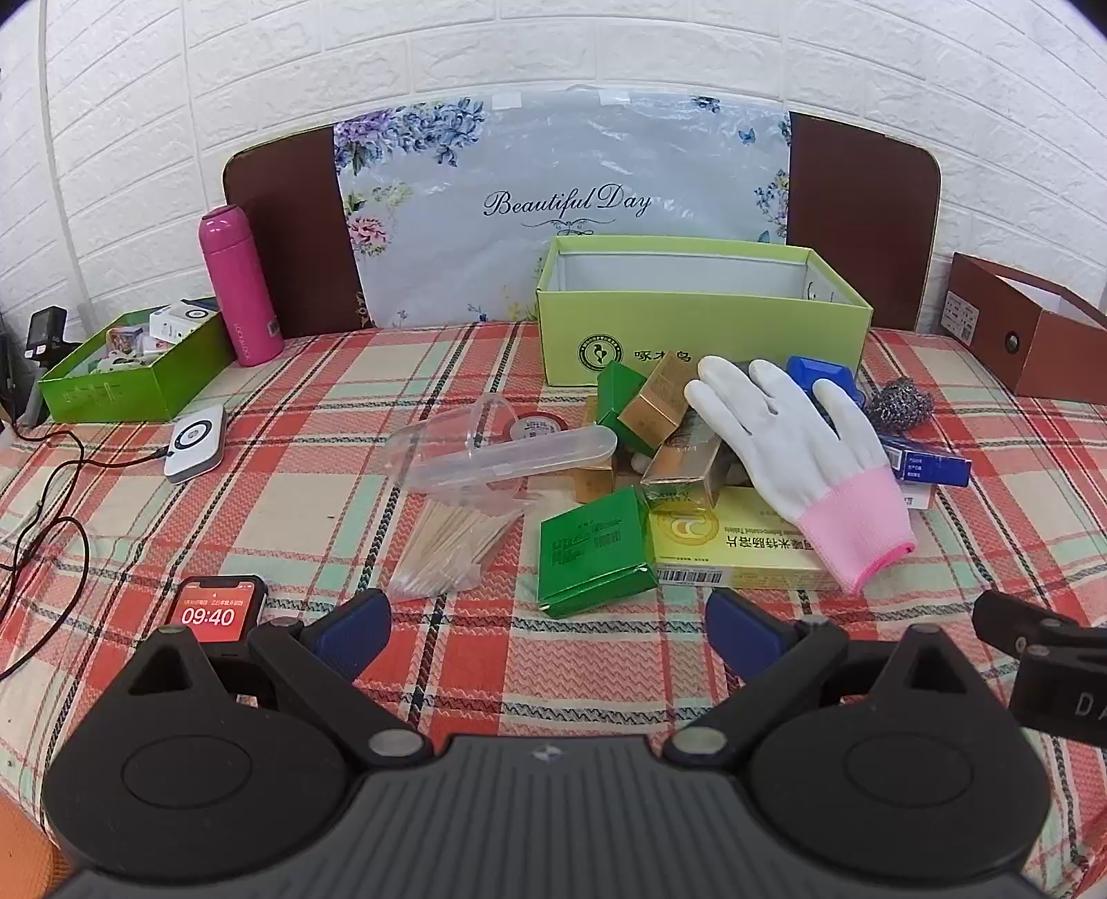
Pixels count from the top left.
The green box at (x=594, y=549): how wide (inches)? 2.5 inches.
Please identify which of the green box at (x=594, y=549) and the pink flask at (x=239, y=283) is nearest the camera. The green box.
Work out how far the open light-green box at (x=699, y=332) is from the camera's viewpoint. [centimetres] 38.3 centimetres.
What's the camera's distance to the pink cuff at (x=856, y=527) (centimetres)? 24.6 centimetres.
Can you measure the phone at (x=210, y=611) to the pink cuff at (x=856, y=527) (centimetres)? 38.2 centimetres.
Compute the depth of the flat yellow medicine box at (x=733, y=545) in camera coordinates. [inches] 10.6 inches.
